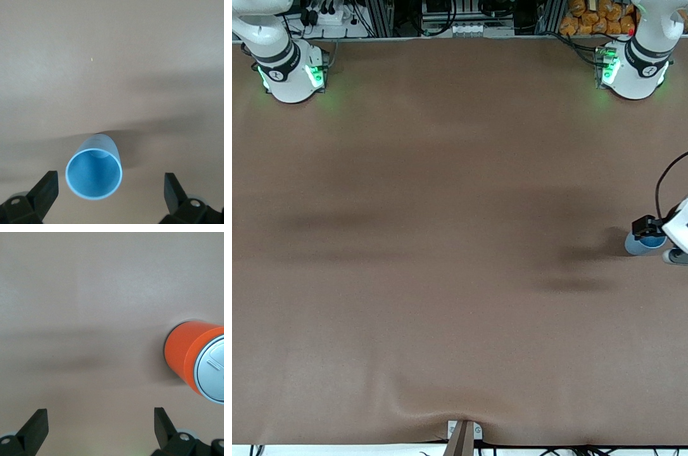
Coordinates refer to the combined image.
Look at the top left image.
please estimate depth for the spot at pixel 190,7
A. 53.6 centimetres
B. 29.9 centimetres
B
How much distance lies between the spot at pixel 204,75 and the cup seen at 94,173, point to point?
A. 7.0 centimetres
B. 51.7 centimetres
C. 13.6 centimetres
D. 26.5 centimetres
D
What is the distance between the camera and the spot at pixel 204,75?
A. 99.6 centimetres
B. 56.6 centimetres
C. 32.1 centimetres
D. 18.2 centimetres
C
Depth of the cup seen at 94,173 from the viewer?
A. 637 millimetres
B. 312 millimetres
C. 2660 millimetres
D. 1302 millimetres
B
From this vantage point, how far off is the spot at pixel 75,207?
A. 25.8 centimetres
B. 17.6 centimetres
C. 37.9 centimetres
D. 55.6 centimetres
C
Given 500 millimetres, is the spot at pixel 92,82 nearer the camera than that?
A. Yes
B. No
A
